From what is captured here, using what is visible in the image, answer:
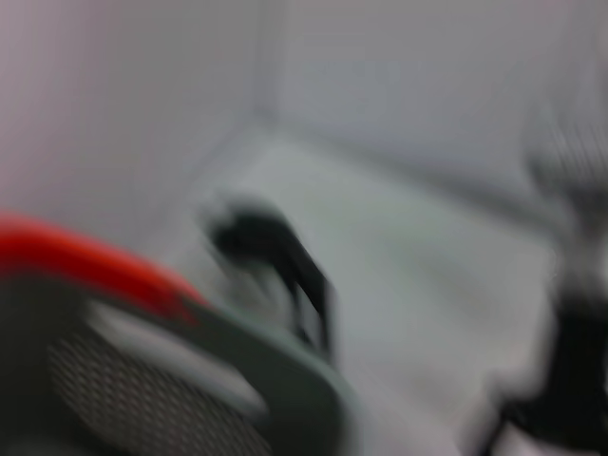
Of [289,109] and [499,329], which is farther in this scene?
[289,109]

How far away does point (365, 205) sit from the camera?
2.541 feet

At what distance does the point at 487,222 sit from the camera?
31.64 inches

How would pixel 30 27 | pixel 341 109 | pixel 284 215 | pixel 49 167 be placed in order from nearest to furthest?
pixel 30 27, pixel 49 167, pixel 284 215, pixel 341 109

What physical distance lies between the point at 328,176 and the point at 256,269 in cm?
33.1

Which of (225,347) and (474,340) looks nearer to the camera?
(225,347)

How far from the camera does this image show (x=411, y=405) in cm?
54.4

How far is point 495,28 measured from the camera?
74.4cm

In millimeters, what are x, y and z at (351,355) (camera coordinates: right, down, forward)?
(53, 123, 573)

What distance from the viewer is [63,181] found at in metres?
0.492

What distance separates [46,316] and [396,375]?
1.091ft

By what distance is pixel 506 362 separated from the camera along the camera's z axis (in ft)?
2.003

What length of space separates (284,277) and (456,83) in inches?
17.61

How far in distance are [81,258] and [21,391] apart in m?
0.138

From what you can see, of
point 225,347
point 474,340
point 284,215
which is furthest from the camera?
point 284,215

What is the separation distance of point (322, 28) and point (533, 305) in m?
0.457

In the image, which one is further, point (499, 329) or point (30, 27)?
point (499, 329)

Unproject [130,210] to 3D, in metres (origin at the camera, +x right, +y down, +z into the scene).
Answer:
(-0.178, -0.023, 0.615)

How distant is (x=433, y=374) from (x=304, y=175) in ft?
1.108

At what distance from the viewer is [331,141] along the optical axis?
0.890m

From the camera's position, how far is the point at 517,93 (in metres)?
0.780

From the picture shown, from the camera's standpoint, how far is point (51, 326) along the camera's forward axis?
0.379 m

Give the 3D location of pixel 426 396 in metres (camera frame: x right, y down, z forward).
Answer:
(0.122, 0.157, 0.555)
